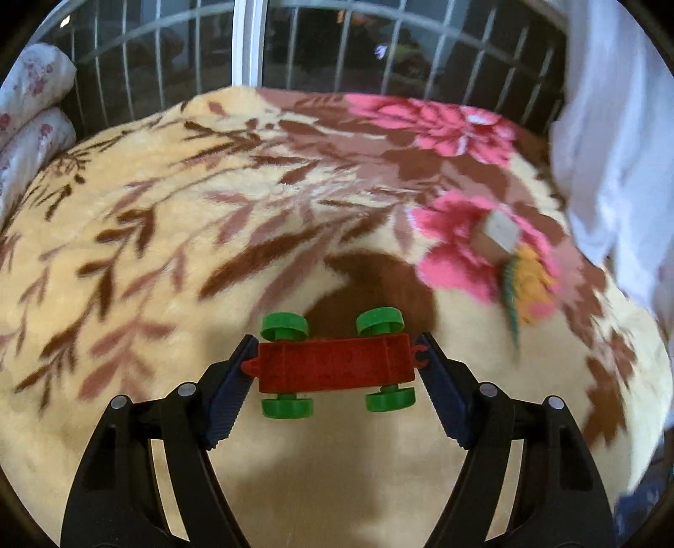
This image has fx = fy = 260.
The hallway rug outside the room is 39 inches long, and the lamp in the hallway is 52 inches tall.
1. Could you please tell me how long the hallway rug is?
The hallway rug is 39 inches long.
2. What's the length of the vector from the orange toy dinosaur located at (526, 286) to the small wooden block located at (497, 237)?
5.0 cm.
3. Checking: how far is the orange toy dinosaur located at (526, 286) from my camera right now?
17.4 cm.
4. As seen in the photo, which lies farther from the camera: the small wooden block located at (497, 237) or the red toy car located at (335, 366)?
The small wooden block.
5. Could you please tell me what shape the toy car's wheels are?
Round, like short cylinders
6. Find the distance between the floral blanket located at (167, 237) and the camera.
17.6 cm.
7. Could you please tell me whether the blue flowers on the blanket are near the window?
The large flowers on the blanket are actually pink, not blue, and one of them is near the window.
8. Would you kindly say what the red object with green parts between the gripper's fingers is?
A toy car
